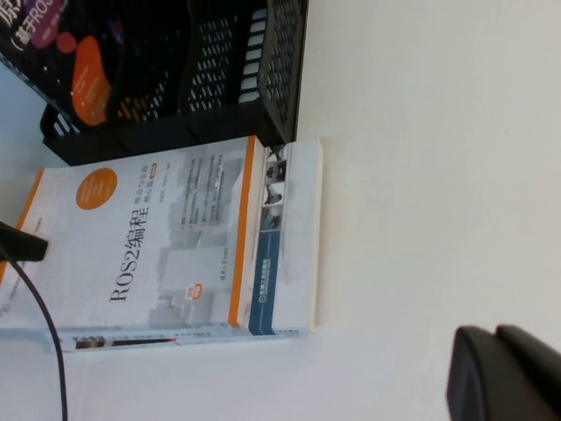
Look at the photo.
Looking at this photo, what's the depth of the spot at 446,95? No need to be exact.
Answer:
approx. 21 in
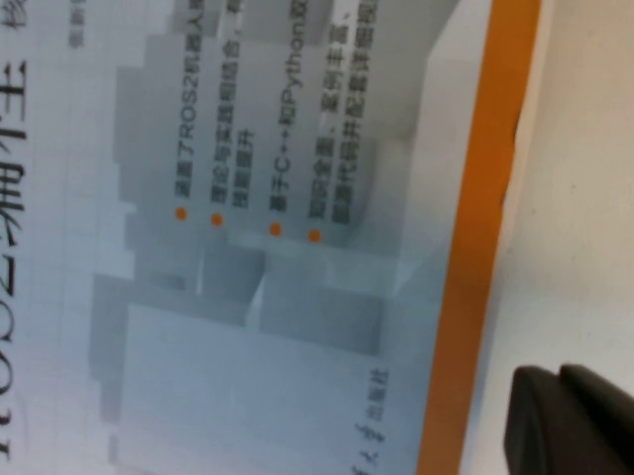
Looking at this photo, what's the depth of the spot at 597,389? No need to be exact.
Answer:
approx. 4 in
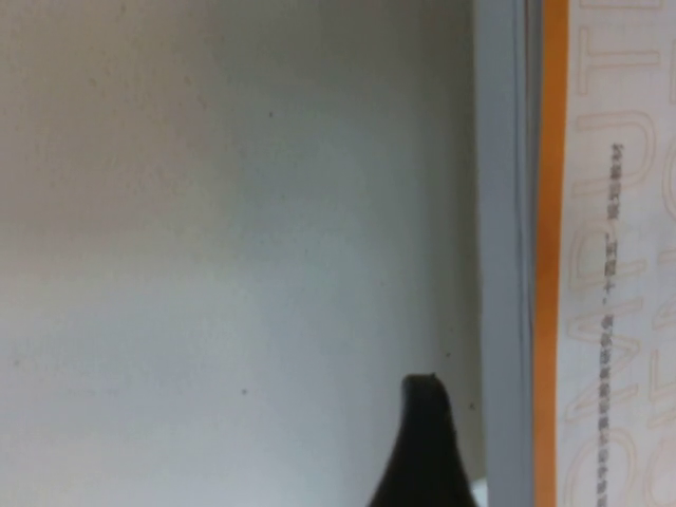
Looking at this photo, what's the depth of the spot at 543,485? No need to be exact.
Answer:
approx. 6 in
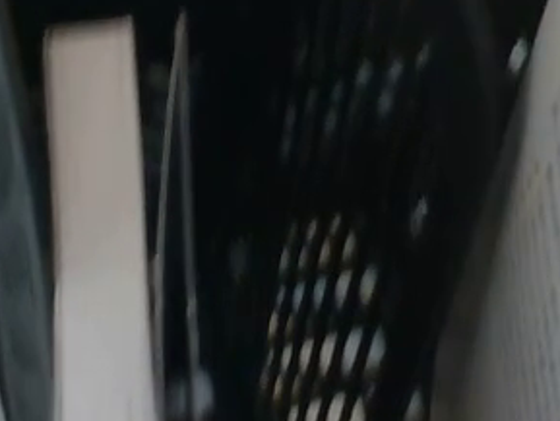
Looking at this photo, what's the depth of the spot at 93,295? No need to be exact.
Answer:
approx. 9 in
